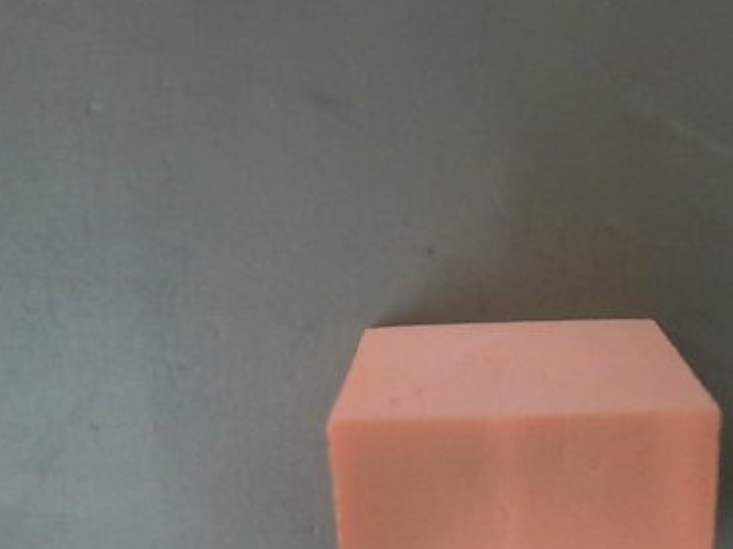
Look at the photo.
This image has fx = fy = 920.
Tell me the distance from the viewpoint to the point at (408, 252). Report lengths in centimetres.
about 19.5 cm
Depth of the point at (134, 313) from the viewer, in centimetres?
about 20.6 cm
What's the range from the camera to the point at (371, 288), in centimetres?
about 19.8 cm
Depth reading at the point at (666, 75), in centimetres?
about 18.1 cm
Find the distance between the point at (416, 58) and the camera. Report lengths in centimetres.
about 18.7 cm
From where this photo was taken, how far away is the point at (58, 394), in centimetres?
about 21.2 cm
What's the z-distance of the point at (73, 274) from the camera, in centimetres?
about 20.6 cm
